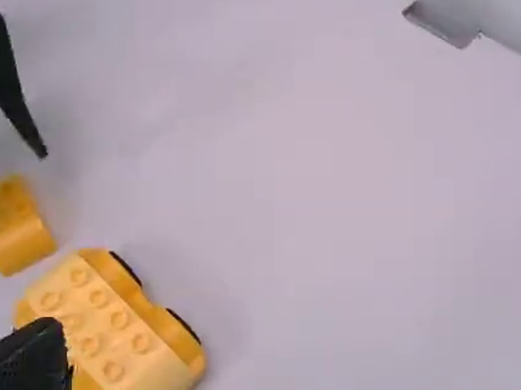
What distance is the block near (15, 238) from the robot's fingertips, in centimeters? 23.5
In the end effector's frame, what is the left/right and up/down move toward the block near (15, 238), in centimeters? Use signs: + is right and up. (-15.8, -8.2)
